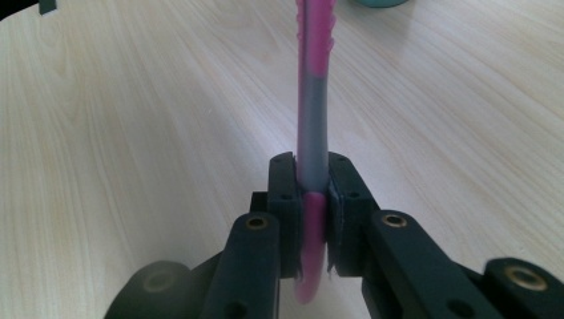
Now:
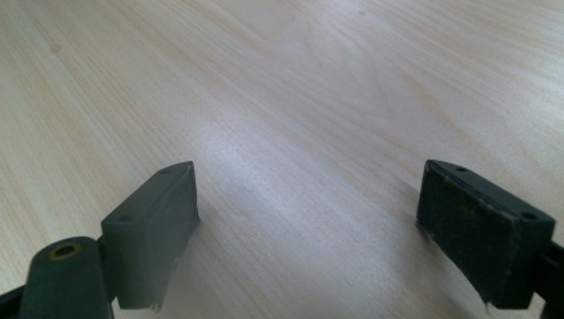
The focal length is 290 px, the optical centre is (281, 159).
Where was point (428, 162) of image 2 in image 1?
on the gripper
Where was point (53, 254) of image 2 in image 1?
on the gripper
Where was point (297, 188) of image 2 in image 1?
out of view
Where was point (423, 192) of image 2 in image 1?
on the gripper
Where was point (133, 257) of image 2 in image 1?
on the gripper
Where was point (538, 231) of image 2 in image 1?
on the gripper
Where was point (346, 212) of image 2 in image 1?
out of view
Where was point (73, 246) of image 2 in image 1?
on the gripper
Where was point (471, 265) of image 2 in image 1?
on the gripper
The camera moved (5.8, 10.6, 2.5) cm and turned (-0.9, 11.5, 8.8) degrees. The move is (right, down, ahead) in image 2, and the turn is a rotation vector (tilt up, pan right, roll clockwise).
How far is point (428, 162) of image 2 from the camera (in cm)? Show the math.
Same point in image 1: it moves with the camera, so can't triangulate
Depth ≈ 8.5 cm
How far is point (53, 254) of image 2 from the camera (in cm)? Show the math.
Same point in image 1: it moves with the camera, so can't triangulate
Depth ≈ 5.6 cm
